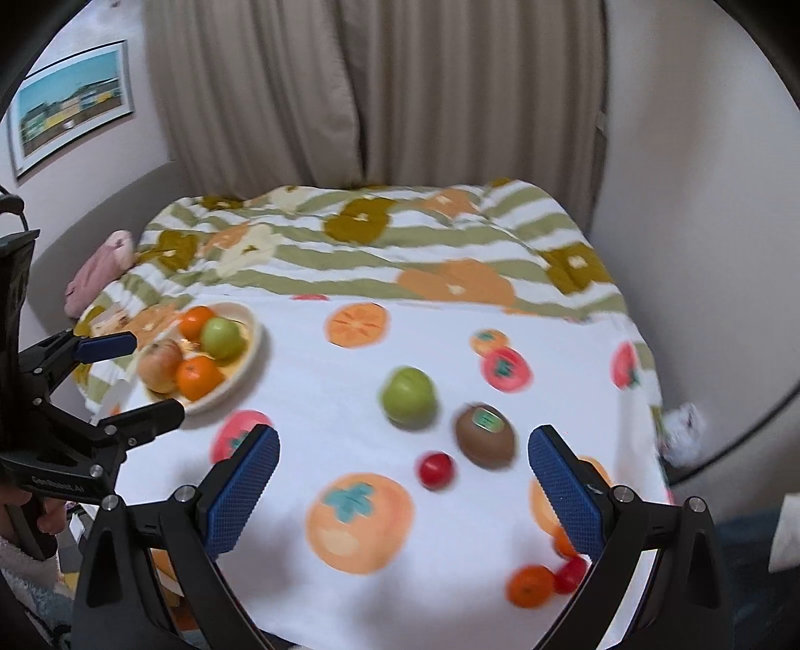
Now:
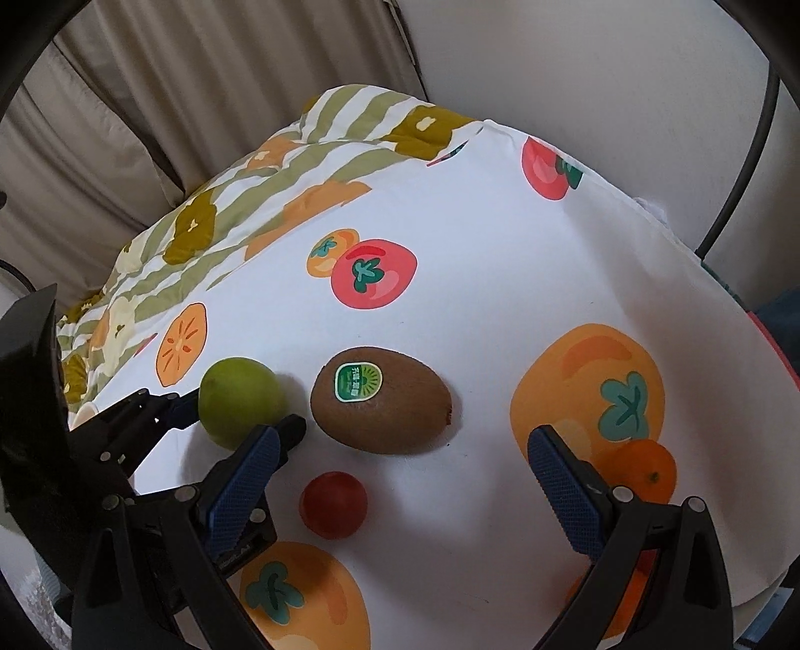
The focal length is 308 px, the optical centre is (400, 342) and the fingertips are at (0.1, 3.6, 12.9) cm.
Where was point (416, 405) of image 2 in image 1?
[507, 446]
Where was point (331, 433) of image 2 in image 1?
[457, 437]
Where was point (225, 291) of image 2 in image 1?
[408, 315]
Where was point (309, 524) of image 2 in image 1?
[416, 472]
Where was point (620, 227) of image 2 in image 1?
[633, 425]
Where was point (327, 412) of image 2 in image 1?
[466, 425]
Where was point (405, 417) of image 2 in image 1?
[500, 448]
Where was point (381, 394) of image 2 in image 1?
[498, 434]
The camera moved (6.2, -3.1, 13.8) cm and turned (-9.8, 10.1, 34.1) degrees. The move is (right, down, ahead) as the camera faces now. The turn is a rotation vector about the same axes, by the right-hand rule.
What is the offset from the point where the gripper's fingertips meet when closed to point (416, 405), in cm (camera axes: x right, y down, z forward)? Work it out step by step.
In image 1: (507, 446)
Lens distortion: small
Without the rotation = (507, 446) rotated by (9.8, -10.1, -34.1) degrees = (472, 333)
Shift in y = 333 - 405 = -72 px
Pixels from centre = 333 - 342 = -9 px
Depth = (focal length · move down - pixels from centre · move ahead) / shift = (308 · (-3.1) - (-9) · 13.8) / (-72) = (-954.8 - (-124.2)) / (-72) = -830.6 / (-72) = 11.5 cm
Right of the camera = (x - centre x) · depth / focal length = (416 - 400) · 11.5 / 308 = 0.6 cm
Down from the camera = (y - centre y) · depth / focal length = (405 - 342) · 11.5 / 308 = 2.4 cm
From the fingertips = (right, down, depth) - fingertips = (0.6, 2.4, 11.5) - (0.1, 3.6, 12.9) = (0.5, -1.2, -1.4) cm
Would closing now pinch that exact spot? maybe
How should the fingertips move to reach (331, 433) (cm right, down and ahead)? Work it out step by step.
In image 1: (457, 437)
Lens distortion: too large to triangulate
Depth ≈ 13.1 cm
Right of the camera ≈ -3.1 cm
Down from the camera ≈ 4.1 cm
From the fingertips = (right, down, depth) - fingertips = (-3.1, 4.1, 13.1) - (0.1, 3.6, 12.9) = (-3.2, 0.5, 0.2) cm
Would closing now pinch that exact spot? maybe
